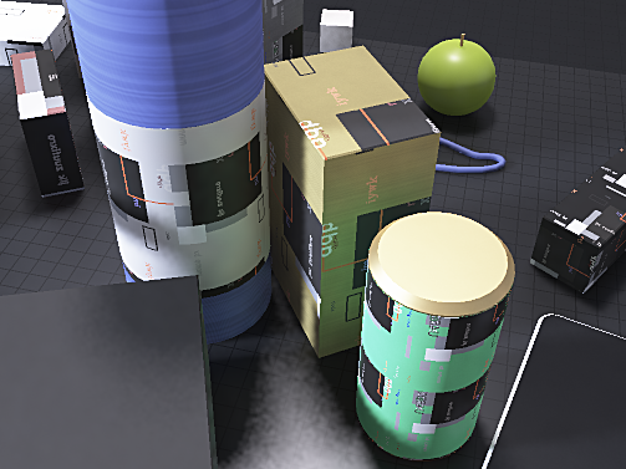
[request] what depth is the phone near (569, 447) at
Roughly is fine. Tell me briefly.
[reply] 16 in from the camera.
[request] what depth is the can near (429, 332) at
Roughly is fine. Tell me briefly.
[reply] 13 in from the camera.
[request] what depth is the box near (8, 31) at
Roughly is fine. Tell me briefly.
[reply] 27 in from the camera.
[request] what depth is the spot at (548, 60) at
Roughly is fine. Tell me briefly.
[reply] 81 in from the camera.
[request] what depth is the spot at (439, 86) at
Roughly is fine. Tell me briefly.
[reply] 24 in from the camera.
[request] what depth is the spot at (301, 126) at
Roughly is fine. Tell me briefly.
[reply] 15 in from the camera.
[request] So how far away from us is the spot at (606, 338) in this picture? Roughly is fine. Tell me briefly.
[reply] Approximately 18 in.
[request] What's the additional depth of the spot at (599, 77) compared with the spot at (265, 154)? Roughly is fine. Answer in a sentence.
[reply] The gap is 11 in.
